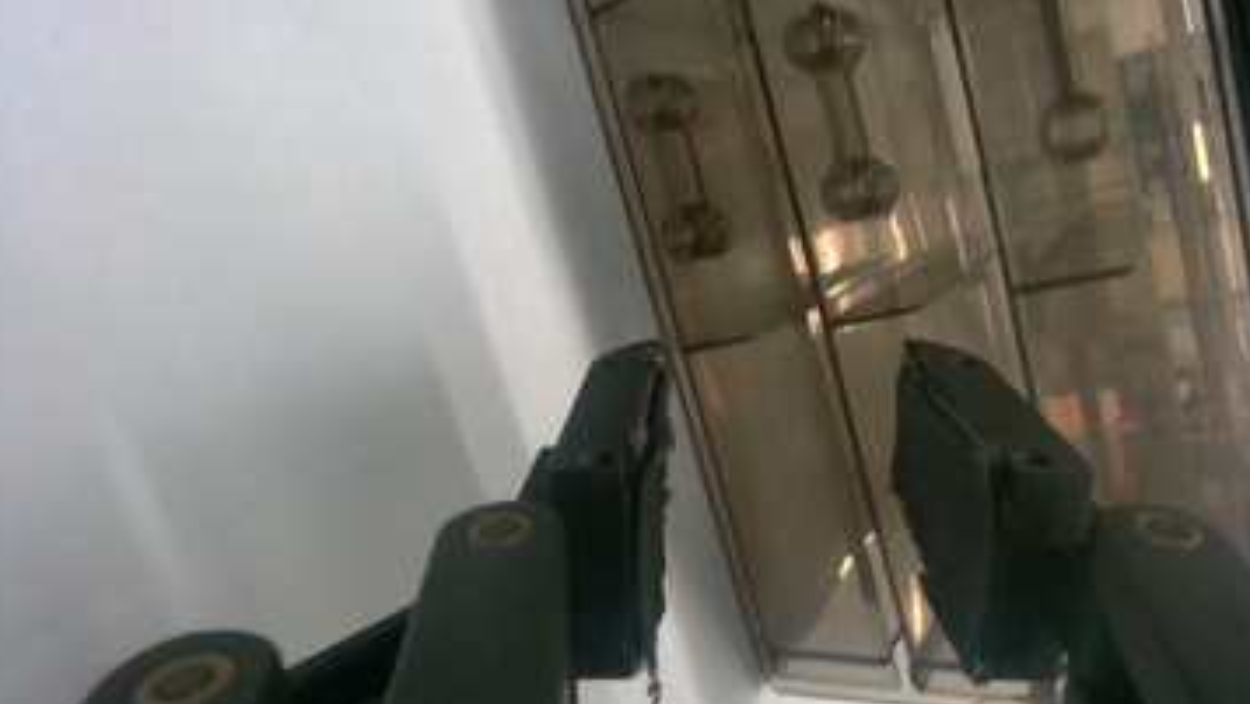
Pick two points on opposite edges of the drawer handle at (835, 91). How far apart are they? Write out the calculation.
Physical size ≈ 3.7 cm
Opposite edges: (815, 4), (866, 219)
Size in the image = √((866 - 815)² + (219 - 4)²) = 221 px
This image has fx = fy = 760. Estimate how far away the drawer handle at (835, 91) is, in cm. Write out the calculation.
Distance from the camera = focal length · physical size / size in the image = 760 · 3.7 / 221 = 12.7 cm
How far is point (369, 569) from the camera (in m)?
0.108
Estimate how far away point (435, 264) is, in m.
0.122
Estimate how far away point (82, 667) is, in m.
0.081
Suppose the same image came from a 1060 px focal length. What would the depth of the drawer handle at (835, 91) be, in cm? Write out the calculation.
Distance from the camera = focal length · physical size / size in the image = 1060 · 3.7 / 221 = 17.7 cm
